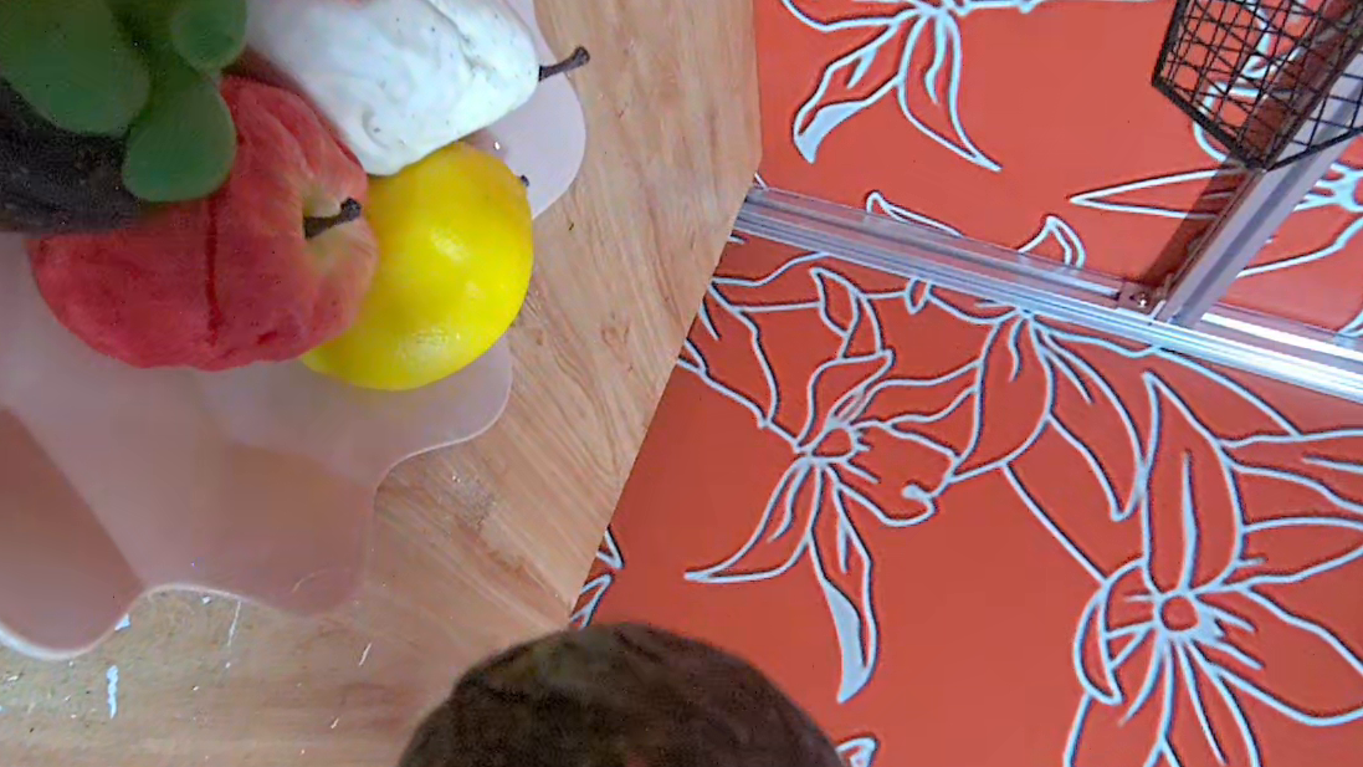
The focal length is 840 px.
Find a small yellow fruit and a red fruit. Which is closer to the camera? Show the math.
Small yellow fruit: at (451, 210), depth ≈ 25.1 cm
Red fruit: at (210, 287), depth ≈ 18.4 cm
Comparison: 18.4 < 25.1
Closer: red fruit
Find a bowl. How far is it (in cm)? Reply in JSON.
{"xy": [78, 480], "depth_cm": 20.3}
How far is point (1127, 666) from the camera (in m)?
0.68
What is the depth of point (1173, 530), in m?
0.70
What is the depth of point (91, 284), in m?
0.19
